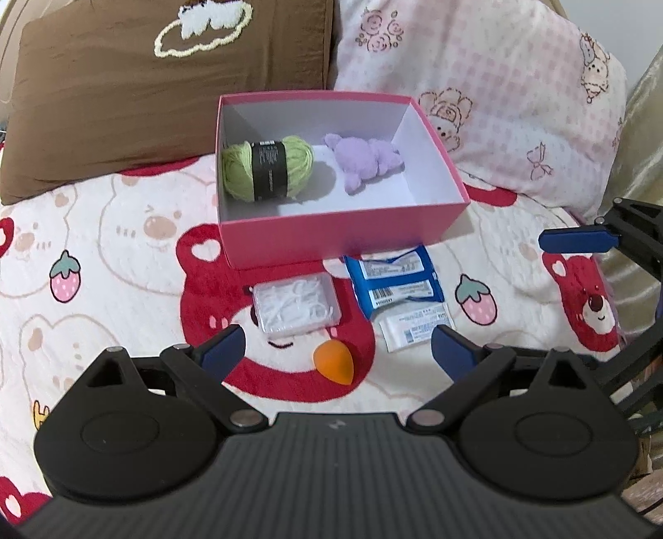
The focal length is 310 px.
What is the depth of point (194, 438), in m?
0.052
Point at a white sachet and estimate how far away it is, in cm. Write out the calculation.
Position in the image: (414, 328)
Edges: (412, 310), (422, 342)
Size in pixels = sqrt((422 - 412)**2 + (342 - 310)**2) = 34 px
Actual size ~ 4.0 cm
Distance from the camera = focal length * actual size / size in pixels = 310 * 4.0 / 34 = 36.5 cm
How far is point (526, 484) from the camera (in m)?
0.035
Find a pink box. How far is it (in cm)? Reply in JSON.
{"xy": [331, 234], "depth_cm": 33.4}
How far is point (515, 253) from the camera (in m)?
0.451
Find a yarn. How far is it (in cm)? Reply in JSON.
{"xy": [267, 168], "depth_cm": 35.7}
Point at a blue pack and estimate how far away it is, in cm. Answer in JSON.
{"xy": [391, 280], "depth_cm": 37.0}
